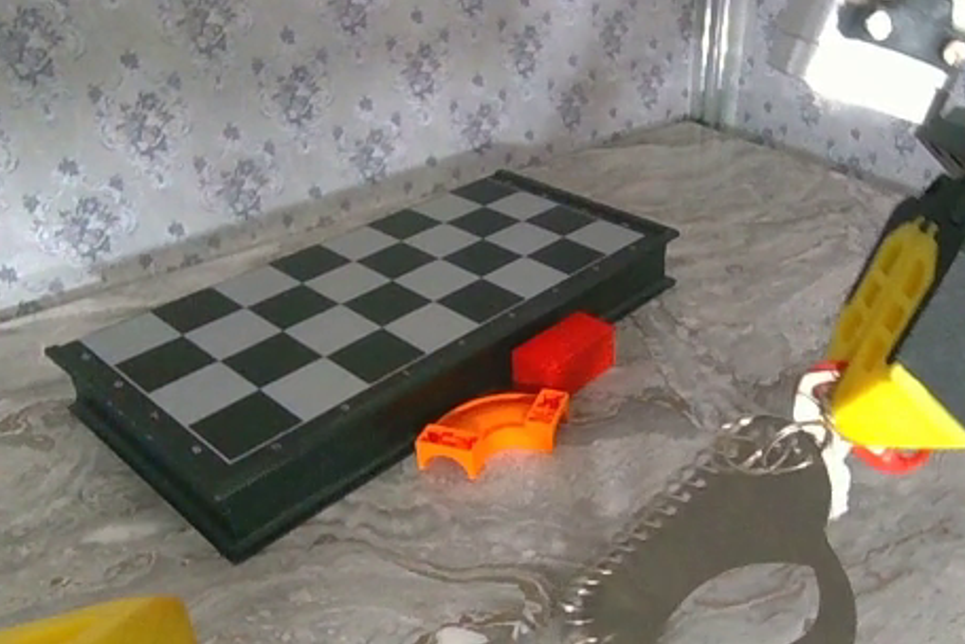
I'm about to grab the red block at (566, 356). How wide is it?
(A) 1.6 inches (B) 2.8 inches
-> A
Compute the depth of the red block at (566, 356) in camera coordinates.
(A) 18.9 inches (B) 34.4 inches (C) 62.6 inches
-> A
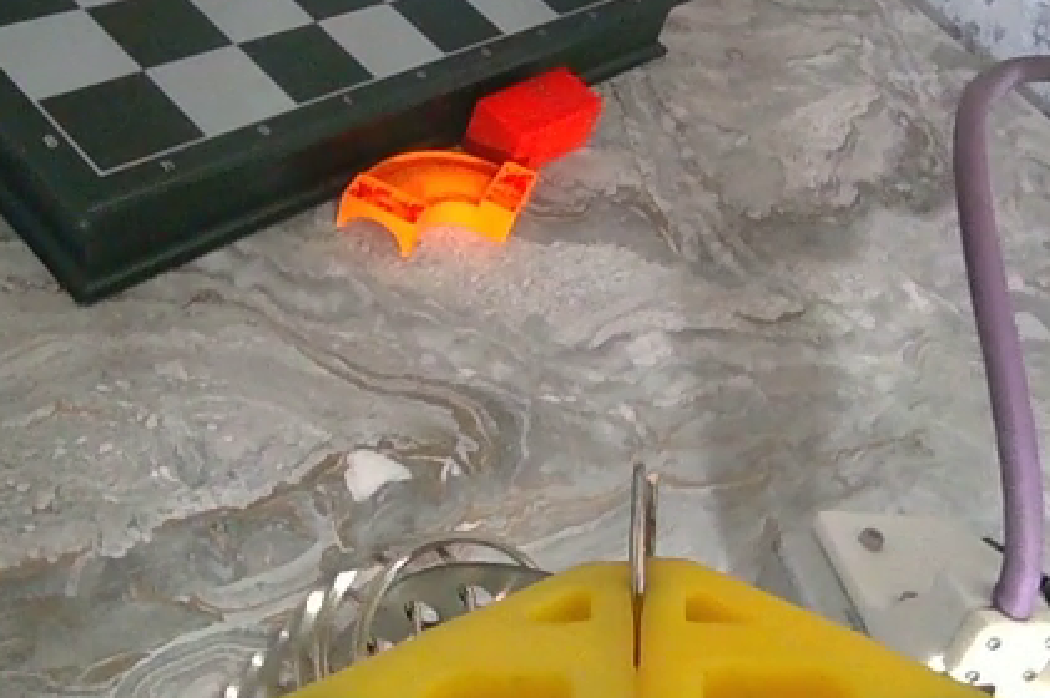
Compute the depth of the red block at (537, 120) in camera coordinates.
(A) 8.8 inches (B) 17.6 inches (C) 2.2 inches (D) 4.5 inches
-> B
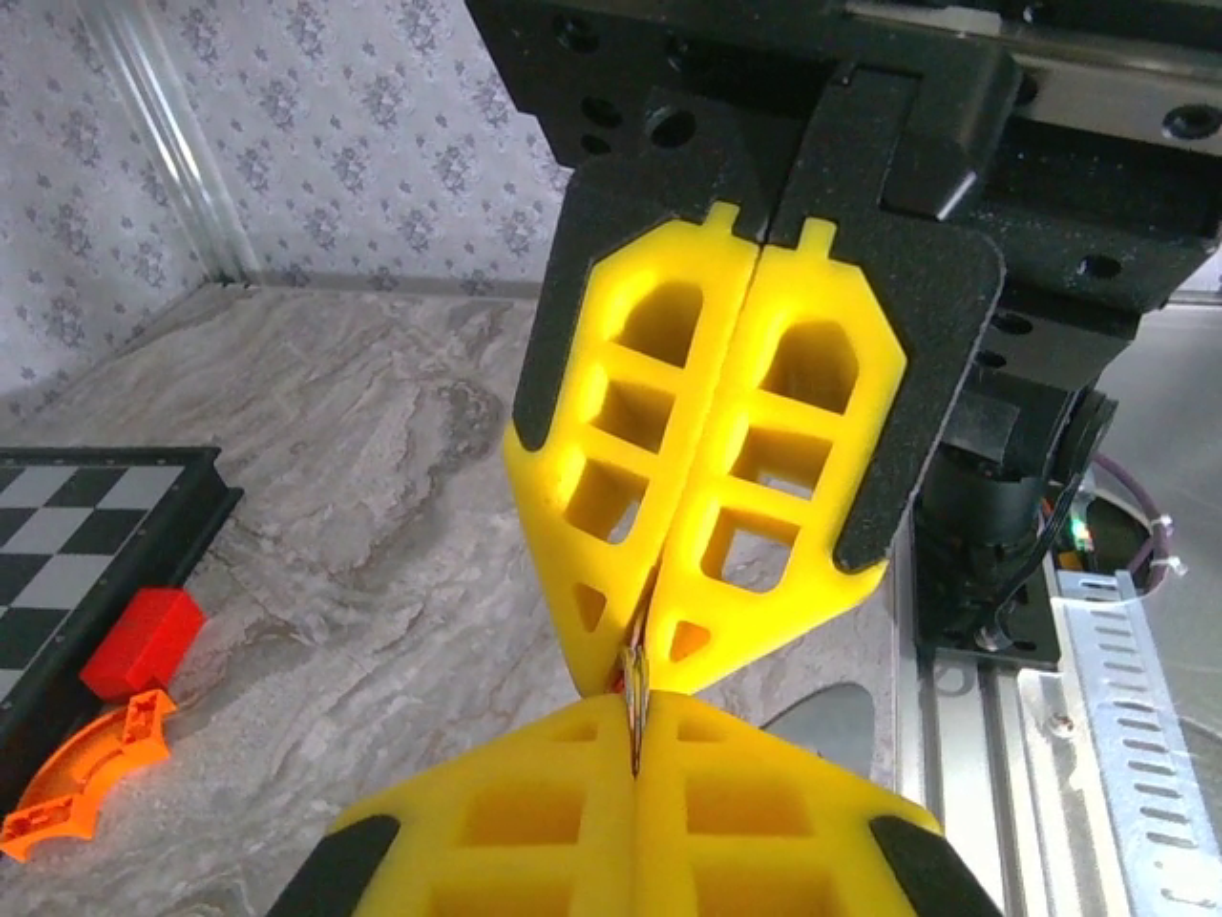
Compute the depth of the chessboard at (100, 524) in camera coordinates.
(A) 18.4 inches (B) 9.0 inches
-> A
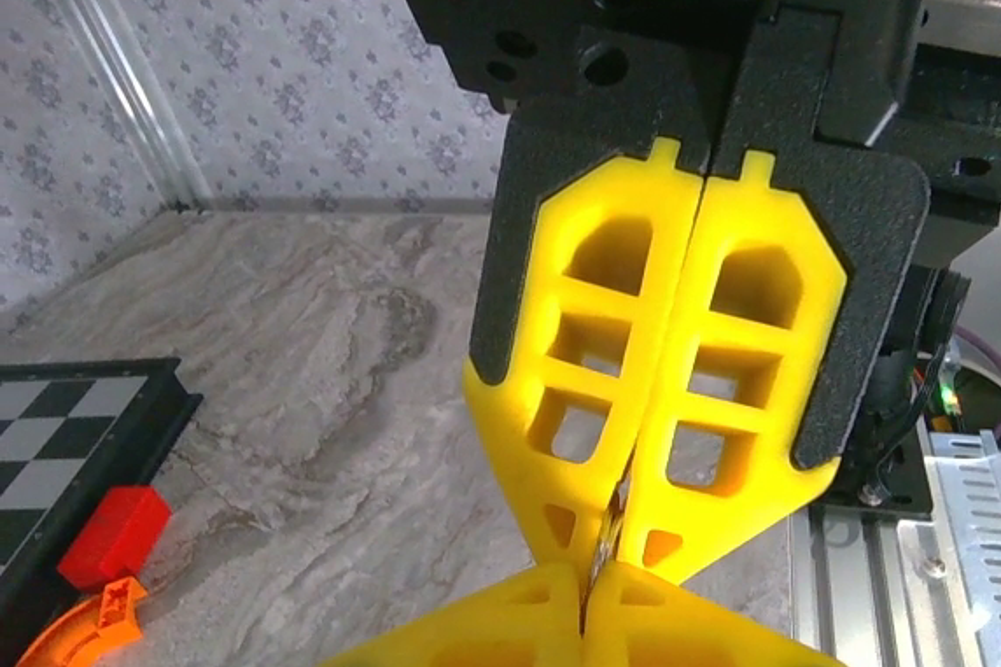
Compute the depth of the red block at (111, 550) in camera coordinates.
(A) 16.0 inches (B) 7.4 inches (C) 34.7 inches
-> A
